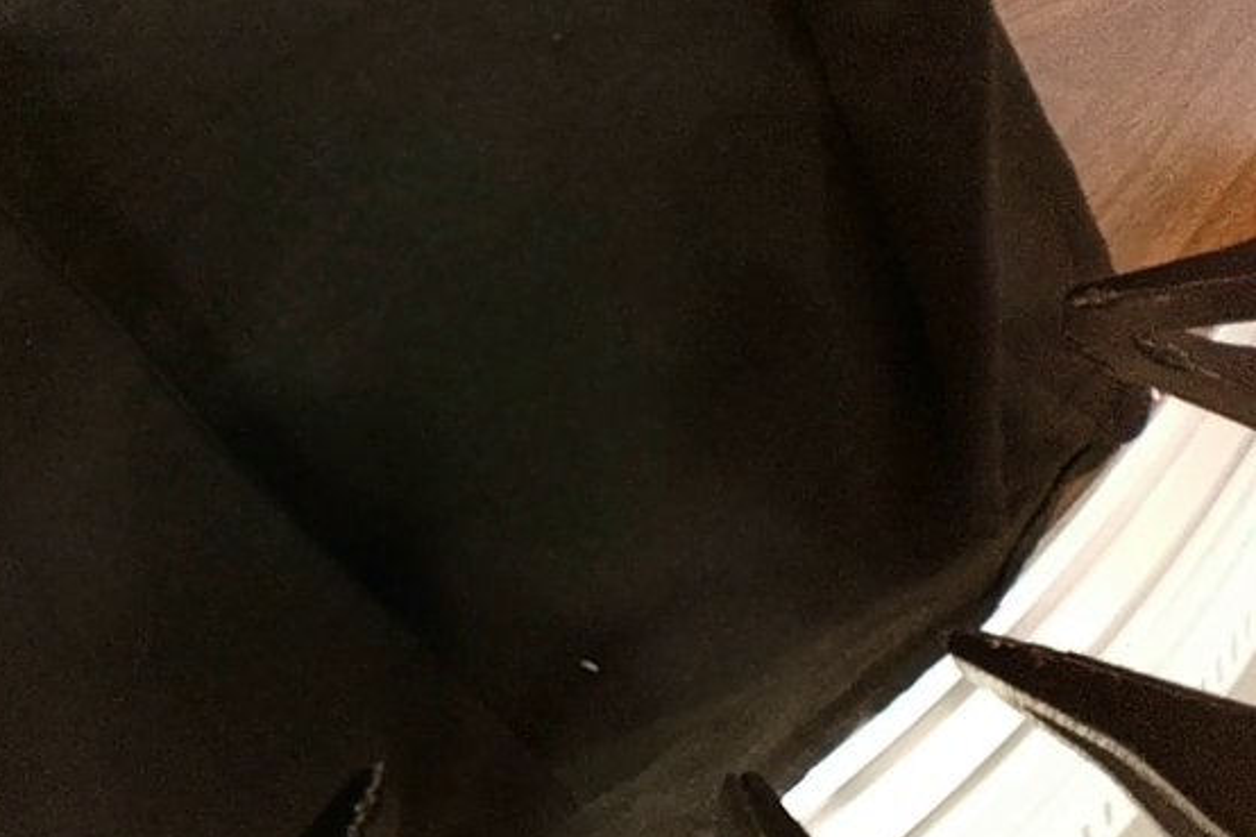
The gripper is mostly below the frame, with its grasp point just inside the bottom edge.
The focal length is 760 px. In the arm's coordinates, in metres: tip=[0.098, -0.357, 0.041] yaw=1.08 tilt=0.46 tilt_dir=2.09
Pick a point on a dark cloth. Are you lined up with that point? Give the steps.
Dark cloth: pixel (443, 314)
Spot straight below the gripper: (512, 721)
Offset right in the image ≈ -0.011 m
Offset up in the image ≈ 0.068 m
Image right, in the arm's axes = (cos(yaw), sin(yaw)) = (cos(1.08), sin(1.08)) = (0.471, 0.882)
Image up, in the arm's axes = (-sin(yaw), cos(yaw)) = (-0.882, 0.471)
Move = offset right * image right + offset up * image up = -0.011 * (0.471, 0.882) + 0.068 * (-0.882, 0.471) = (-0.065, 0.022) m
Target = tip + move = (0.098, -0.357) + (-0.065, 0.022) = (0.033, -0.335) m
Distance to move = sqrt((-0.065)^2 + 0.022^2) = 0.069 m
Lined up (within 0.02 m)? 0.069 >= 0.02, so no
